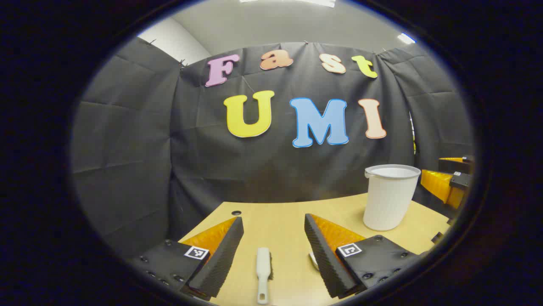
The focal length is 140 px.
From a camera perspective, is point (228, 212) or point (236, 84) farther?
point (236, 84)

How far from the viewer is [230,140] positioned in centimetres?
89.2

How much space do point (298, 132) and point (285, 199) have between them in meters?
0.532

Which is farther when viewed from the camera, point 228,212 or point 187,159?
point 187,159

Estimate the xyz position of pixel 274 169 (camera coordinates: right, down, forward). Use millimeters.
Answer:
(21, 112, 881)

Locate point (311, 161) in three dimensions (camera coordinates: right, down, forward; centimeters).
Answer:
(27.2, 5.6, 88.0)

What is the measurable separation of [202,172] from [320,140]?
873mm

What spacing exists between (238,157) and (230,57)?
114.6cm

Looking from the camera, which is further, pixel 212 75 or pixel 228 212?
pixel 212 75

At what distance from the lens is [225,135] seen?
2.938 ft

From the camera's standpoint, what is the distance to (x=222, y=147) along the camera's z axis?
889 mm

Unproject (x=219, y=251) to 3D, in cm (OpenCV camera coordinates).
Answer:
(-3.9, 8.3, 7.1)

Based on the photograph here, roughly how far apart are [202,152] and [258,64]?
0.960 metres

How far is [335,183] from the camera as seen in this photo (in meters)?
0.868

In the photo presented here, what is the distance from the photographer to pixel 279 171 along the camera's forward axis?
881 mm

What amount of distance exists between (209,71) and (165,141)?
2.796 ft

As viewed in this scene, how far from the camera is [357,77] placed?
2.874 feet

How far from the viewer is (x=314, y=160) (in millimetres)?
879

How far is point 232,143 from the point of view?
890 millimetres

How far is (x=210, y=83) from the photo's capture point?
95.9cm

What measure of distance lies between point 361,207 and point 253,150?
0.787m
